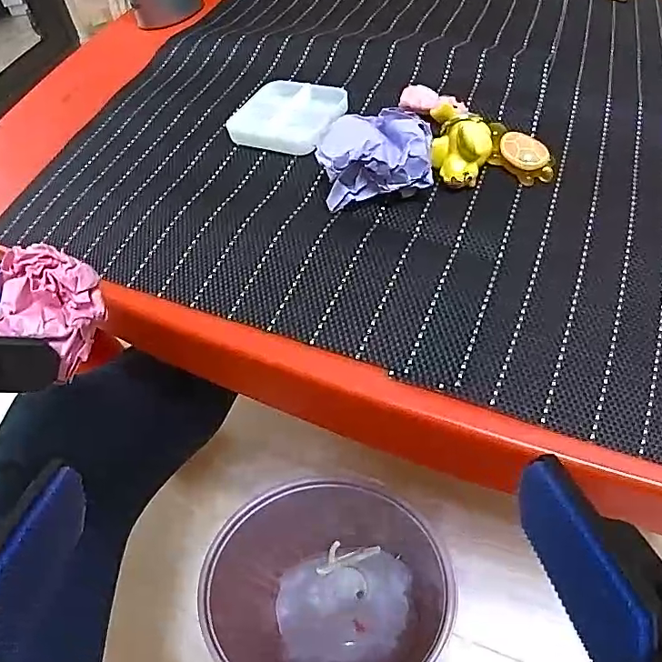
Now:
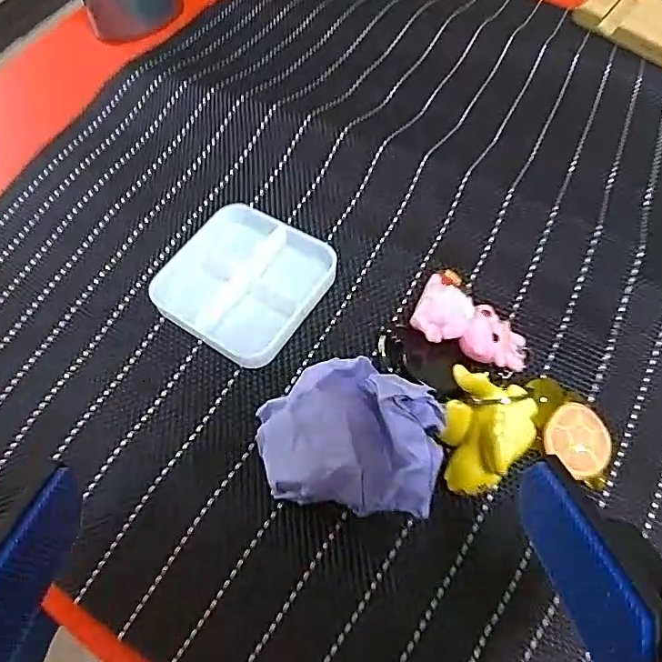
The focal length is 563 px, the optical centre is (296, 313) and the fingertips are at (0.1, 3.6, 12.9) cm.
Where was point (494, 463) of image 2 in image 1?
[469, 152]
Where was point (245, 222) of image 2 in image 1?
[283, 87]
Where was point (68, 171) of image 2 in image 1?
[146, 95]
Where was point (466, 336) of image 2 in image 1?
[435, 106]
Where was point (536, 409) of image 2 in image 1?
[490, 132]
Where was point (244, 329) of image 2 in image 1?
[294, 134]
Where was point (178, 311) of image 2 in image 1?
[246, 135]
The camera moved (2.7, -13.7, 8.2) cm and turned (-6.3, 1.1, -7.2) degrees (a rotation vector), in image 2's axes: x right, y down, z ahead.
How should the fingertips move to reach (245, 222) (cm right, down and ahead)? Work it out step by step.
In image 1: (283, 87)
Lens distortion: too large to triangulate
Estimated depth ≈ 22.6 cm
Right of the camera = (x - centre x) · depth / focal length = (245 - 296) · 22.6 / 563 = -2.0 cm
Down from the camera = (y - centre y) · depth / focal length = (222 - 313) · 22.6 / 563 = -3.7 cm
From the fingertips = (right, down, depth) - fingertips = (-2.0, -3.7, 22.6) - (0.1, 3.6, 12.9) = (-2.1, -7.3, 9.7) cm
Would closing now pinch that exact spot? no
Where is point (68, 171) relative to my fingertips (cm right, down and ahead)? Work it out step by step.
In image 1: (146, 95)
Lens distortion: too large to triangulate
Estimated depth ≈ 27.5 cm
Right of the camera ≈ -12.1 cm
Down from the camera ≈ -7.5 cm
From the fingertips = (right, down, depth) - fingertips = (-12.1, -7.5, 27.5) - (0.1, 3.6, 12.9) = (-12.2, -11.1, 14.6) cm
Would closing now pinch that exact spot? no
